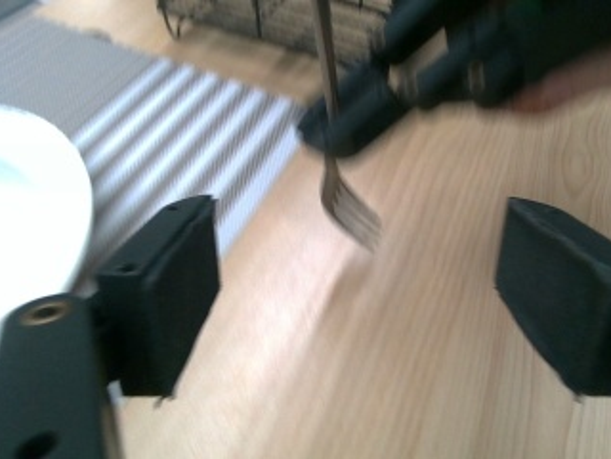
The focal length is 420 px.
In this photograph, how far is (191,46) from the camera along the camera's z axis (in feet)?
1.214

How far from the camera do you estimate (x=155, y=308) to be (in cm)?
7.2

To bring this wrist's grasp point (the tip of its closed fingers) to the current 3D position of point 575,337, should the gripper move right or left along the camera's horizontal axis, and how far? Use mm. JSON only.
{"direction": "right", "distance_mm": 33}

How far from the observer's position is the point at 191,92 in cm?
33.6

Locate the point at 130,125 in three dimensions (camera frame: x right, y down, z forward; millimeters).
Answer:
(-130, -78, 318)

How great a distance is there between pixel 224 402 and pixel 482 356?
0.449 feet

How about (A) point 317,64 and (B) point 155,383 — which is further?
(A) point 317,64

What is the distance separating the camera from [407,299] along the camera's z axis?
238mm

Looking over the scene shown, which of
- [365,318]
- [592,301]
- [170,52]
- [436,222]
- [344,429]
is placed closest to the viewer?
[592,301]

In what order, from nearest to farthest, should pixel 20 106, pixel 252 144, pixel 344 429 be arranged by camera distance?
pixel 344 429, pixel 252 144, pixel 20 106

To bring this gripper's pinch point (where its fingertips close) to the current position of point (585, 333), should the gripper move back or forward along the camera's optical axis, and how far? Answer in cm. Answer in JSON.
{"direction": "back", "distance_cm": 3.9}

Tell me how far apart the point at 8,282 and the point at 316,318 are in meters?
0.174

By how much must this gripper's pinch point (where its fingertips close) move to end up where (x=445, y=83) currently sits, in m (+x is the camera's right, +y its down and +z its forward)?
(0.031, -0.052, 0.027)

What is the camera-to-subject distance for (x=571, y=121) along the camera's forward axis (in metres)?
0.310

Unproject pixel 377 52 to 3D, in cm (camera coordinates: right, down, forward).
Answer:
(2.9, -7.1, 16.5)

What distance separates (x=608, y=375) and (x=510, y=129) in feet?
0.913

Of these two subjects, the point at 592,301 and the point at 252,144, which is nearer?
the point at 592,301

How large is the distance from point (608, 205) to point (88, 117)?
0.379 m

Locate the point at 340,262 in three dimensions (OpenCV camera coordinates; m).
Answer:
(0.022, 0.020, 0.251)

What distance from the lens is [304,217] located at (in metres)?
0.270

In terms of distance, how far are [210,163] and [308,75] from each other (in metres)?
0.119

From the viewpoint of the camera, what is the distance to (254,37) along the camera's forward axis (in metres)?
0.374

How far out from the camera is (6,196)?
269 mm

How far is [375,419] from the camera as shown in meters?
0.202

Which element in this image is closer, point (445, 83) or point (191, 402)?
point (445, 83)

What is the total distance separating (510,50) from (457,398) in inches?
6.45

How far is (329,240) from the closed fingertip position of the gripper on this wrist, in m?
0.150
